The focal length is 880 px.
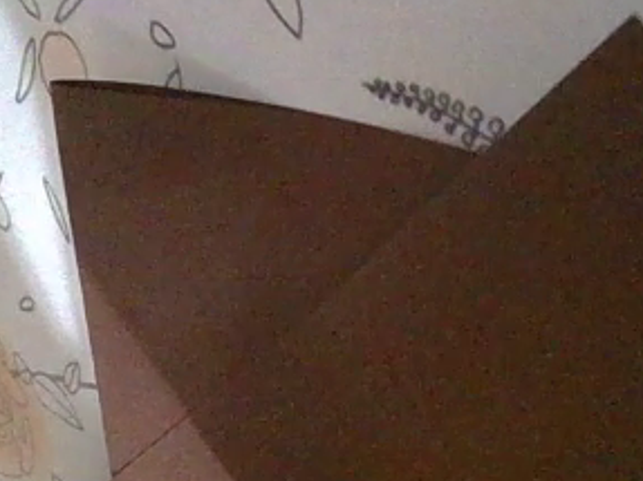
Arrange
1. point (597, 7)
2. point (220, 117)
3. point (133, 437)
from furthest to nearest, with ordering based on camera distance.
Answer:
point (133, 437) → point (220, 117) → point (597, 7)

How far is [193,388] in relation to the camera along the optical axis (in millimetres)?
98

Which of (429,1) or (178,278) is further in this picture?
(178,278)

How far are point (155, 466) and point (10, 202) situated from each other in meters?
0.040

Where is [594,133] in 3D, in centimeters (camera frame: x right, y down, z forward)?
(1.9, -0.7, 6.0)

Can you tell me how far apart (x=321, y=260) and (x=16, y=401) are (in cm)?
7.4

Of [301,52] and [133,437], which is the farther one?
[133,437]

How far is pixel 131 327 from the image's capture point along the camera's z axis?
10.3cm

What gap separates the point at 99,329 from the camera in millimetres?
107

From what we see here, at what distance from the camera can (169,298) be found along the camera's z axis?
9.6 cm

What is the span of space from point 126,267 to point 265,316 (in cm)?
2.1

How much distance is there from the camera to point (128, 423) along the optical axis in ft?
0.358

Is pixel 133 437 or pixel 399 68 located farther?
pixel 133 437

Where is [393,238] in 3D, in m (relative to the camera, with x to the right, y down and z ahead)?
(0.006, 0.000, 0.074)

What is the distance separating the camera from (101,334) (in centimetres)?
10.7

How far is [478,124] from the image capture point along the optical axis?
0.067 meters

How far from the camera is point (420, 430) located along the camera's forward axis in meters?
0.078

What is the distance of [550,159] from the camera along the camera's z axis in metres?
0.063

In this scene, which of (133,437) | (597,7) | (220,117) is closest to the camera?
(597,7)

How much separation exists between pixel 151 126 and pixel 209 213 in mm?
11

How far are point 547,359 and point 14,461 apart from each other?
10.2 centimetres

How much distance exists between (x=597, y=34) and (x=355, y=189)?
25mm

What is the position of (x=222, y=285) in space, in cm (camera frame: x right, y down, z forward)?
(-1.0, 0.5, 9.0)
